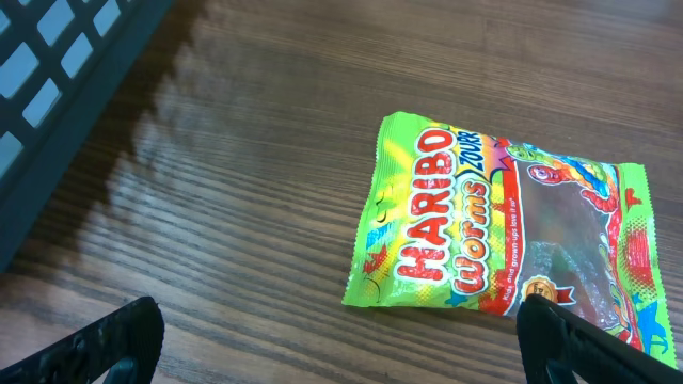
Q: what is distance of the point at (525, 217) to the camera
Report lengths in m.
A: About 0.19m.
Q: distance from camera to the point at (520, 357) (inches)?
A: About 7in.
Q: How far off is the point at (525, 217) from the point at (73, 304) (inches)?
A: About 10in.
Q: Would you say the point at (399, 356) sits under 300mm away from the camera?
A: Yes.
